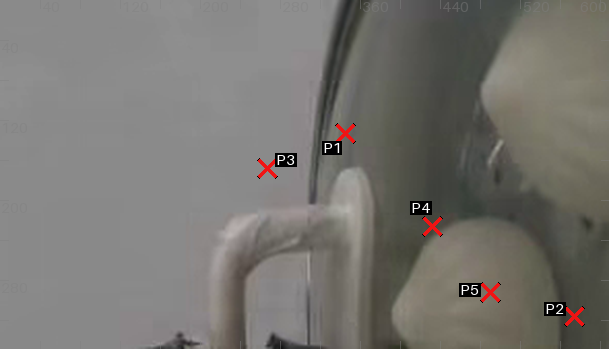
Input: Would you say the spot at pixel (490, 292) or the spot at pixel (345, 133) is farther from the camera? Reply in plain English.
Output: Between the spot at pixel (345, 133) and the spot at pixel (490, 292), the one that lies farther from the camera is the spot at pixel (345, 133).
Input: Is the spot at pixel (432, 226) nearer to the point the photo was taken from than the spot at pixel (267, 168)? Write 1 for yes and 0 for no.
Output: 1
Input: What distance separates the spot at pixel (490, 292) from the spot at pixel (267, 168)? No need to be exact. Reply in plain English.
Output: The vector from the spot at pixel (490, 292) to the spot at pixel (267, 168) has a length of 11 in.
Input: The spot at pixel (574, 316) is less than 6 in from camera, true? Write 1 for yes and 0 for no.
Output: 0
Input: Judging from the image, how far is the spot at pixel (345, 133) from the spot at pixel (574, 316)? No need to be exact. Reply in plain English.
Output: Taking depth into account, the spot at pixel (345, 133) and the spot at pixel (574, 316) are 5 in apart.
